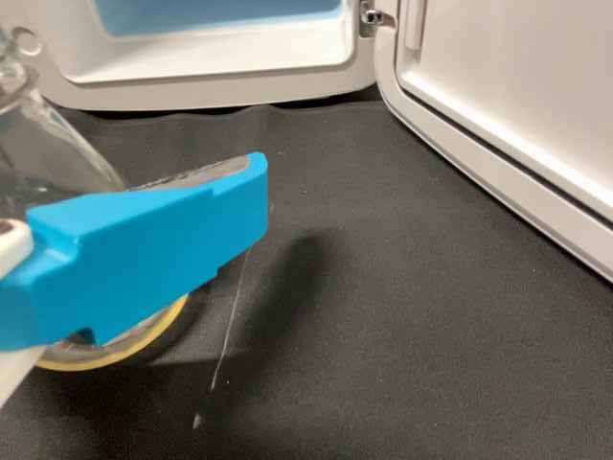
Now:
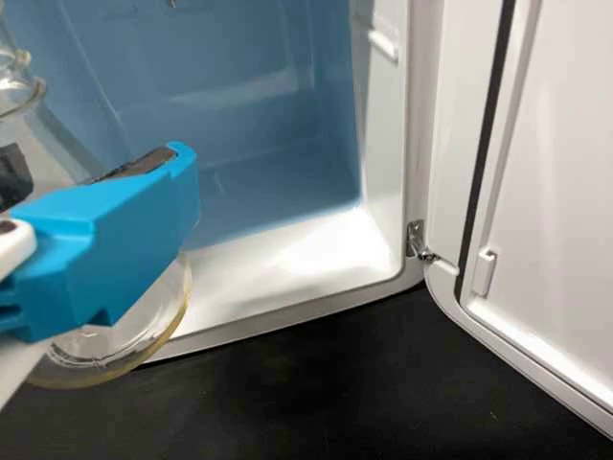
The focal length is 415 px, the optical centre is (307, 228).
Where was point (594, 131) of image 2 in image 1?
out of view
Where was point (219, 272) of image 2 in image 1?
[195, 46]
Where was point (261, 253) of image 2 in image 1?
[238, 37]
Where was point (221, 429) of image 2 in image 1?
[173, 151]
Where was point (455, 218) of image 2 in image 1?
out of view
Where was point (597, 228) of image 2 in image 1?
out of view
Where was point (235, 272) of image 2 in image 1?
[209, 47]
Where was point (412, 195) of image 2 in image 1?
out of view
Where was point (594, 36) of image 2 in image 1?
out of view
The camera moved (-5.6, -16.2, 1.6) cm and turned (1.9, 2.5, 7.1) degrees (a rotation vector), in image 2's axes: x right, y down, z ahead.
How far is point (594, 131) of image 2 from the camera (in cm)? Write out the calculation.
Match in image 1: out of view, so can't triangulate
Estimated depth ≈ 14.2 cm
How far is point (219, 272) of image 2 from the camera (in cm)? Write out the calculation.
Match in image 1: (195, 46)
Lens distortion: small
With the camera's turn undone = (195, 46) rotated by (-1.9, -2.5, -7.1) degrees = (156, 76)
Disparity in y = 76 - 272 = -196 px
Pixels from centre = 76 - 228 = -152 px
Depth = (focal length * move down - pixels from centre * move ahead) / disparity = (415 * (-16.2) - (-152) * 1.6) / (-196) = (-6723 - (-243.2)) / (-196) = -6479.8 / (-196) = 33.1 cm
